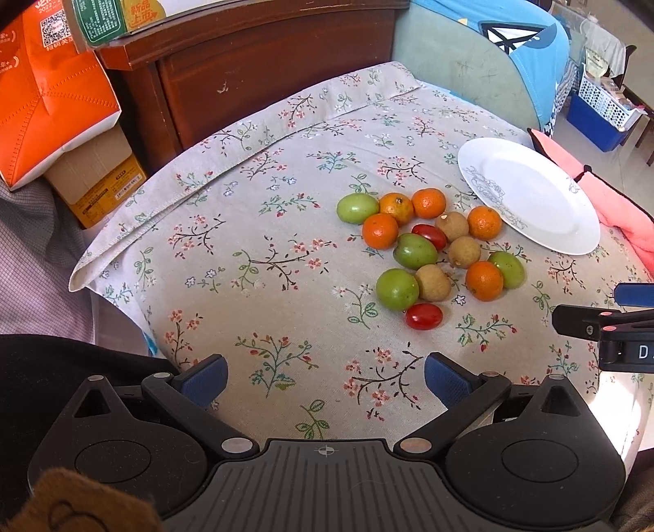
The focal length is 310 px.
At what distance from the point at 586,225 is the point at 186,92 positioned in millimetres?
485

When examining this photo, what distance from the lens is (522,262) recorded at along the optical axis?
0.249m

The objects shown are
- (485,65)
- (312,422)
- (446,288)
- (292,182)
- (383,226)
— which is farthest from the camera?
(485,65)

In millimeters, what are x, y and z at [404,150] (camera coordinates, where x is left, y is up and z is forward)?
(-90, 157, 331)

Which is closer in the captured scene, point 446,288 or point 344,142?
point 446,288

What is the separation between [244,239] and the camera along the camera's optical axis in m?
0.258

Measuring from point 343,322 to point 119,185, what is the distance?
0.406 meters

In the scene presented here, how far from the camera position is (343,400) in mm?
191

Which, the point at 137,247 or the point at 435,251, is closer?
the point at 435,251

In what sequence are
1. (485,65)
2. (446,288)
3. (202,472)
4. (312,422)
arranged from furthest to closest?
(485,65) > (446,288) > (312,422) > (202,472)

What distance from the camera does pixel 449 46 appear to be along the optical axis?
1.299ft

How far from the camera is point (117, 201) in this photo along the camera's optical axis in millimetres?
383

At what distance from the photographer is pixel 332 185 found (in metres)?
0.294

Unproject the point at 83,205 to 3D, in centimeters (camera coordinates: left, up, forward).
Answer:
(35.8, 11.3, 33.0)

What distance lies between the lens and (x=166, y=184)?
27.5cm

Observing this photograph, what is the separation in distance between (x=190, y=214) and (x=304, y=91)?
23.0 centimetres

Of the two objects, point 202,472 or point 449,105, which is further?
point 449,105

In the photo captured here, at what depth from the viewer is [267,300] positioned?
9.04 inches

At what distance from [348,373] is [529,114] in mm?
527

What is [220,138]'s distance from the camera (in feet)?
0.982

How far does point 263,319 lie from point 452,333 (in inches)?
5.59

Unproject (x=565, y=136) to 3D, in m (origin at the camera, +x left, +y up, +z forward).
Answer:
(-1.261, 0.775, 1.110)

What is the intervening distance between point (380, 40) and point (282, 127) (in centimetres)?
29.7
